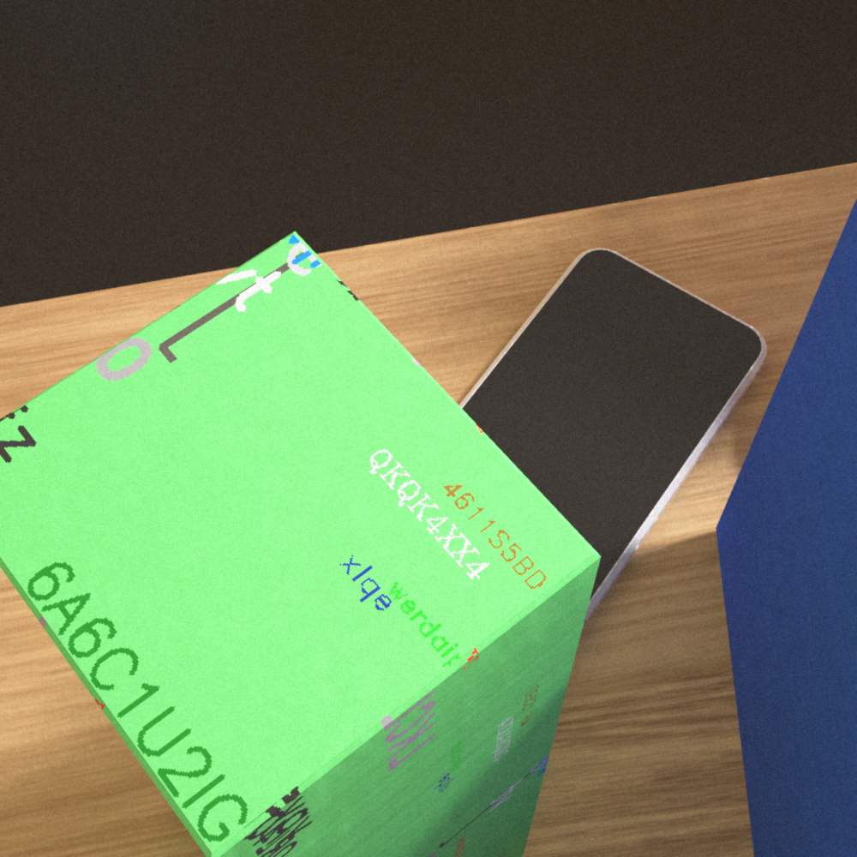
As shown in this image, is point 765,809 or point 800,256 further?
point 800,256

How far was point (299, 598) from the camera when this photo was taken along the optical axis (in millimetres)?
187

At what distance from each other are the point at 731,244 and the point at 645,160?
1217 millimetres

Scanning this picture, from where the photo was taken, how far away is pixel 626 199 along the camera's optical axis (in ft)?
5.309

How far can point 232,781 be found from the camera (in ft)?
0.575

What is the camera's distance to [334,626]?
0.607 feet

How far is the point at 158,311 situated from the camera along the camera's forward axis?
1.493ft

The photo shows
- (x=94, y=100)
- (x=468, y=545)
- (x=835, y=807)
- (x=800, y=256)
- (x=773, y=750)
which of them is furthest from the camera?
(x=94, y=100)

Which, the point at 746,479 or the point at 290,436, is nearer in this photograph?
the point at 290,436

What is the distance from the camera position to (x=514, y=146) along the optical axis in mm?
1656

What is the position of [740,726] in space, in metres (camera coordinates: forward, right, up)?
(0.385, 0.087, -0.083)

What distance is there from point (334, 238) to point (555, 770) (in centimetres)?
126.2

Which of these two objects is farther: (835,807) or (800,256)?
(800,256)

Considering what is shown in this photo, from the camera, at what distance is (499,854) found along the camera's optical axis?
338mm

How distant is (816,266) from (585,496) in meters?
0.122

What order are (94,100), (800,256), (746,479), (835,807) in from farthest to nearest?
(94,100) → (800,256) → (746,479) → (835,807)

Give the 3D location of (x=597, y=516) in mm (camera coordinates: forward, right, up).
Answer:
(410, 50, -26)

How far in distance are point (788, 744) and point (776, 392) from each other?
0.085 meters

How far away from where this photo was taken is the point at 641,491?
413 millimetres

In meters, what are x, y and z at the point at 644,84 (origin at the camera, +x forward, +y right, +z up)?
(1.701, 0.265, 0.424)

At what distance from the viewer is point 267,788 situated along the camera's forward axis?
0.175 m

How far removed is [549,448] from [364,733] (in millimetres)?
249

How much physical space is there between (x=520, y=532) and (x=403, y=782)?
0.152 feet
